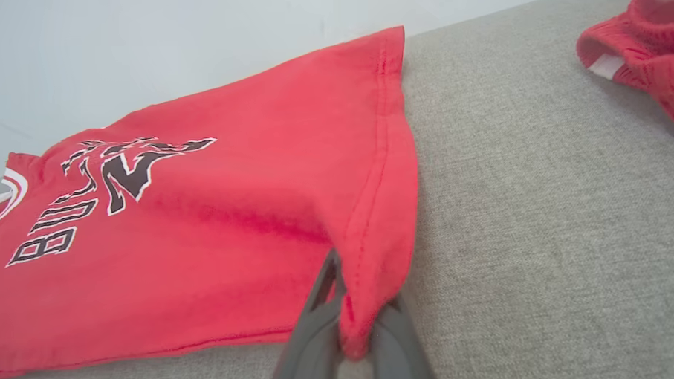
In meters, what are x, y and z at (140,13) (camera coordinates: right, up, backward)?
(-0.250, 0.224, -0.527)

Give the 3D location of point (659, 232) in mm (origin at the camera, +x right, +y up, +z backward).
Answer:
(114, -14, -118)

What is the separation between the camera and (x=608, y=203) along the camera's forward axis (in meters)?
0.133

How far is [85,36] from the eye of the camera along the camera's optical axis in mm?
552

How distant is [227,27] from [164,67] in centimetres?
11.4

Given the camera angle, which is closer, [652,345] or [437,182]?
[652,345]

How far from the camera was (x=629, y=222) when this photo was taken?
12.4cm

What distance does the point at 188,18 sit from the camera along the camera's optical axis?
525mm

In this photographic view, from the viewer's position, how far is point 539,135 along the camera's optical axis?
174 mm

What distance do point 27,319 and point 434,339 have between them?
18.8 cm

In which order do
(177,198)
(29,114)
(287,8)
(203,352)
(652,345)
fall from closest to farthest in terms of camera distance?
(652,345)
(203,352)
(177,198)
(287,8)
(29,114)

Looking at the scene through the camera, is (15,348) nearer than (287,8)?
Yes

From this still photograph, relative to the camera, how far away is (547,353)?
10.2 centimetres

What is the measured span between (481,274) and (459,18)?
44.1 cm

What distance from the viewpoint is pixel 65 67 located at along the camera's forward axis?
0.582 metres

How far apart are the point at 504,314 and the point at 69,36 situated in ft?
2.144

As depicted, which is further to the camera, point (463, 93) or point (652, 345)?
point (463, 93)

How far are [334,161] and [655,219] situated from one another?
133 millimetres

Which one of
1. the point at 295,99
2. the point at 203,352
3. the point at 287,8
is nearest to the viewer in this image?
the point at 203,352

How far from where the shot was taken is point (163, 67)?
56.7cm

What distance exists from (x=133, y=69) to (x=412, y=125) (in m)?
0.505

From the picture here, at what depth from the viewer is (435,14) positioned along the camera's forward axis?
486mm

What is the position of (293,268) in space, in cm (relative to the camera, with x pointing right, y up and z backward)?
(-1.8, -3.2, -14.8)
